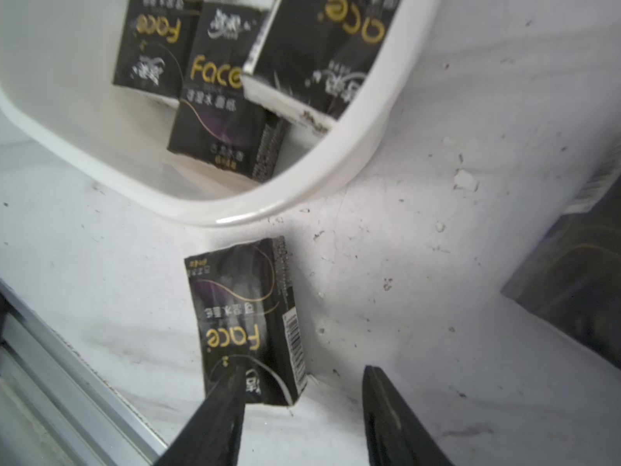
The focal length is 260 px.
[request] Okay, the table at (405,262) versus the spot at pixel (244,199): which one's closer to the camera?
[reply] The spot at pixel (244,199) is closer to the camera.
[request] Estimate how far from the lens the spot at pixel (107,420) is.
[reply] 17 cm from the camera.
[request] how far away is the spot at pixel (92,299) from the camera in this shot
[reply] Looks like 17 cm.
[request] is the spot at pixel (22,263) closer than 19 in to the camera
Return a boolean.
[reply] true
